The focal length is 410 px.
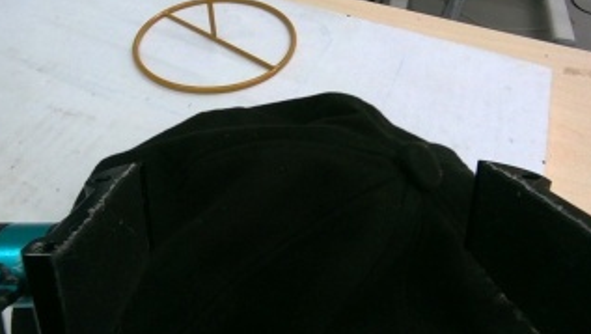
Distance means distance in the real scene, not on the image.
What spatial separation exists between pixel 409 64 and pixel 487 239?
30.9 centimetres

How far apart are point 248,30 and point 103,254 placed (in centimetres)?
36.8

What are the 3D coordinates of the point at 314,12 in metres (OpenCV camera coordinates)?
(0.019, -0.165, 0.431)

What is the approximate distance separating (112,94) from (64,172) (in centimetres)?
8.8

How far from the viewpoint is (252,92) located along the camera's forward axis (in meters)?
0.35

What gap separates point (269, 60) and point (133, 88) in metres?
0.12

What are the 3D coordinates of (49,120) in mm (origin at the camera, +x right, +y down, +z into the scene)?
(-202, -38, 317)

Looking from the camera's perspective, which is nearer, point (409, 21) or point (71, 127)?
point (71, 127)

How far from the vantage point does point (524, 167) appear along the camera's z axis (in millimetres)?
306

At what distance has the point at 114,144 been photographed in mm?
302

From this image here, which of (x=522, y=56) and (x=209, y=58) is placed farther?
(x=522, y=56)

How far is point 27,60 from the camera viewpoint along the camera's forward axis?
14.40 inches

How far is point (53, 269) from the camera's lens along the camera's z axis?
58 mm

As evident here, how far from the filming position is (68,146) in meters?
0.30

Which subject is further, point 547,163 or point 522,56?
point 522,56

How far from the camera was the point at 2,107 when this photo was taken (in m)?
0.32

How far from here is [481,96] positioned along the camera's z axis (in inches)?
13.97
